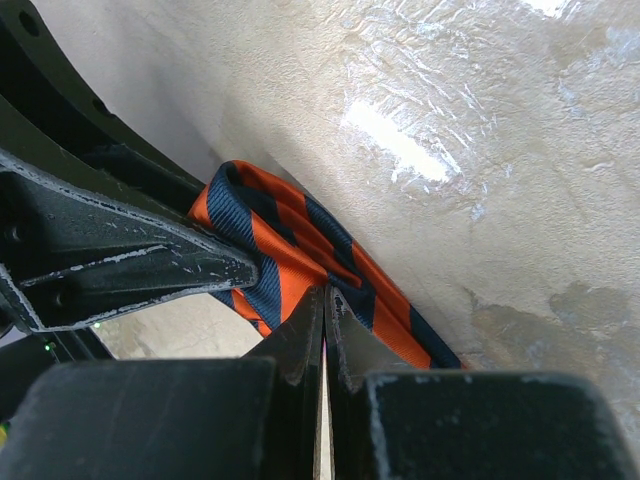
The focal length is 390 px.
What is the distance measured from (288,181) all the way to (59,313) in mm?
100

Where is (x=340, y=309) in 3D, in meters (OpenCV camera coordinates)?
(0.004, 0.019, 0.116)

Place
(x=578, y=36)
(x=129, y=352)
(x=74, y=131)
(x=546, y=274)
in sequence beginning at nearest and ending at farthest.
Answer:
(x=578, y=36), (x=546, y=274), (x=74, y=131), (x=129, y=352)

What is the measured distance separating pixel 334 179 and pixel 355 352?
84 millimetres

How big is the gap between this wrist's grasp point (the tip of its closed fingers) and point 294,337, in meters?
0.056

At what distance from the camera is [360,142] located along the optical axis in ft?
0.463

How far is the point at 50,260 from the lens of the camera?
133 millimetres

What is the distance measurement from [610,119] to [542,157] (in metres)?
0.018

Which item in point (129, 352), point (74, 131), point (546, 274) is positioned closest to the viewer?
point (546, 274)

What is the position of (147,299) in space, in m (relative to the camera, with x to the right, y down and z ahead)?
(-0.069, 0.020, 0.149)

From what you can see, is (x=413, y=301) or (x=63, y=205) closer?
(x=63, y=205)

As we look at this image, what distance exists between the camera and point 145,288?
15.0 cm

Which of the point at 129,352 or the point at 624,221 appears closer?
the point at 624,221

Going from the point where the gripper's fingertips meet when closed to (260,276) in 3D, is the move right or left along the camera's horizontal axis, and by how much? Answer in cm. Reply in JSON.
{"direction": "left", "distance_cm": 2.4}

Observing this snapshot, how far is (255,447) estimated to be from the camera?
3.2 centimetres

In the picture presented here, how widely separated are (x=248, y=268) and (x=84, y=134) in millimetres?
76

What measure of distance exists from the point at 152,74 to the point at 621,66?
0.629ft

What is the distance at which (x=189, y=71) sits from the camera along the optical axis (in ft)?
0.586

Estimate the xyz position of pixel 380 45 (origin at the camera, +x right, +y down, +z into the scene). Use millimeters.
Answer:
(17, -65, 127)

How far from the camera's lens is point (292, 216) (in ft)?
0.490

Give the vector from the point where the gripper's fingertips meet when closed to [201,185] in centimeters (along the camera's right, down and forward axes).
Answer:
(-5.0, -4.3, 1.2)

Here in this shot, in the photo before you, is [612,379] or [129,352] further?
[129,352]

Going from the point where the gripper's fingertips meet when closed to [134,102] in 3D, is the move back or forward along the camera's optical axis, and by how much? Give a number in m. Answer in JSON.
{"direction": "forward", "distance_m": 0.059}

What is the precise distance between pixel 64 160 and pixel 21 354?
12.48 inches

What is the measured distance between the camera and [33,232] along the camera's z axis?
0.128 m

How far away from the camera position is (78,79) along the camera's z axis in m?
0.143

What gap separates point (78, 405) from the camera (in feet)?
0.103
